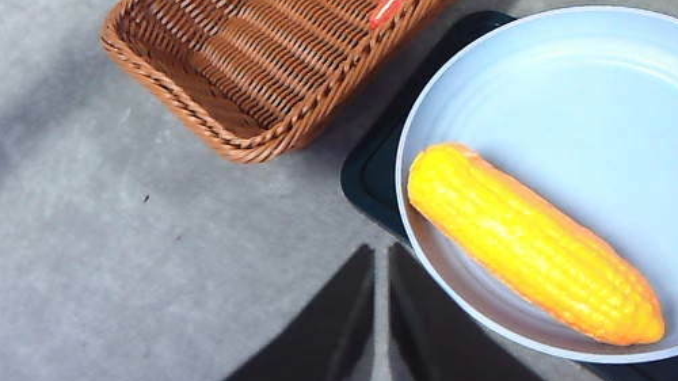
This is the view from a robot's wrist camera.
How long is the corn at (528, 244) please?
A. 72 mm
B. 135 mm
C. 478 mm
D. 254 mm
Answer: B.
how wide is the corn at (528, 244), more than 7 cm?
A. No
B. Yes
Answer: A.
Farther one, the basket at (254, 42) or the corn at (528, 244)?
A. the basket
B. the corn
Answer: A.
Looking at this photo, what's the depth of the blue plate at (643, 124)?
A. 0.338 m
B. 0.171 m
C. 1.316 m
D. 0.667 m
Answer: A.
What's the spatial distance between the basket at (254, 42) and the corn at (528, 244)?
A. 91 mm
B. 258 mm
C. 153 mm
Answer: B.
